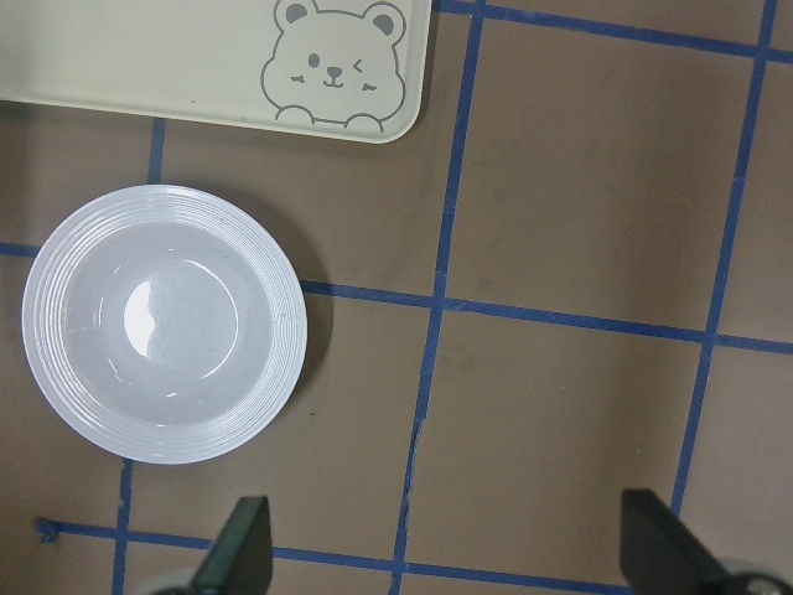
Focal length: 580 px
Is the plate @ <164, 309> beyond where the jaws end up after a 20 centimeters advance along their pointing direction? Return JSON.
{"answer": true}
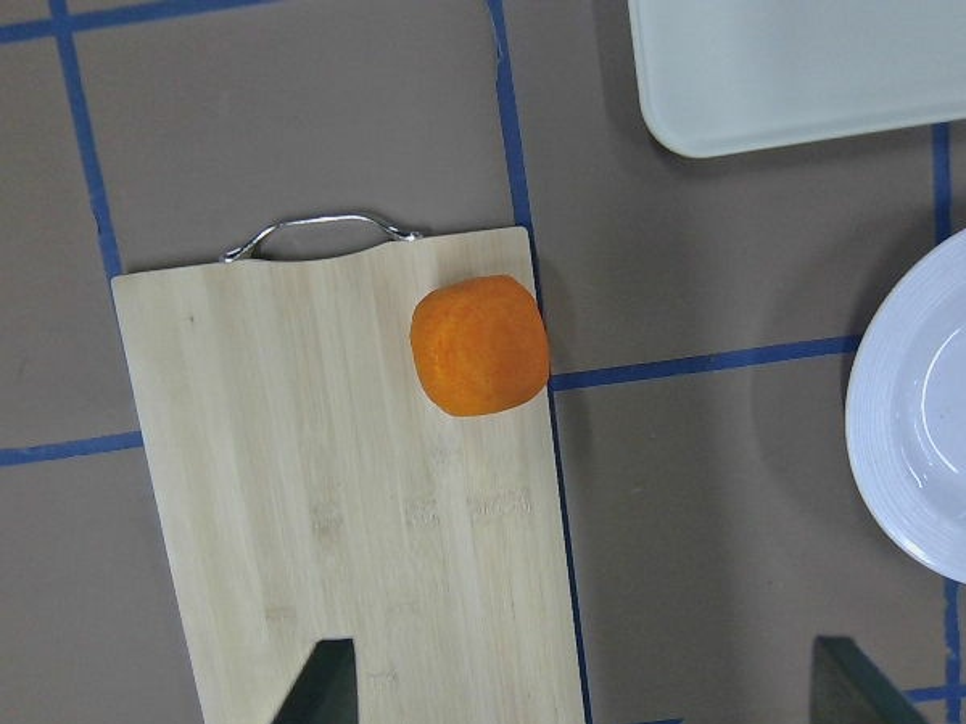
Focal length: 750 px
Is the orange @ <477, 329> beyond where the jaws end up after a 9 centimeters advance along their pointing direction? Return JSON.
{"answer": true}
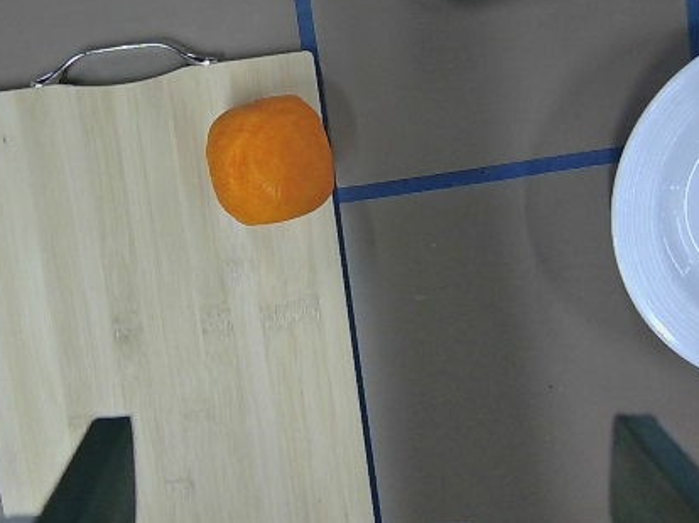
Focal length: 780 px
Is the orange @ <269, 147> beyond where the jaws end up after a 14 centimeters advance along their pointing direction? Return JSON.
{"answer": true}
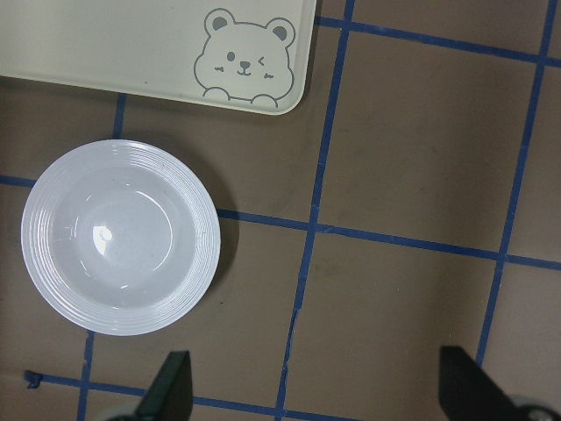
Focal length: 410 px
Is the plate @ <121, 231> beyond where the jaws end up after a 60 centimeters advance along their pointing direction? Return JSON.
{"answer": false}
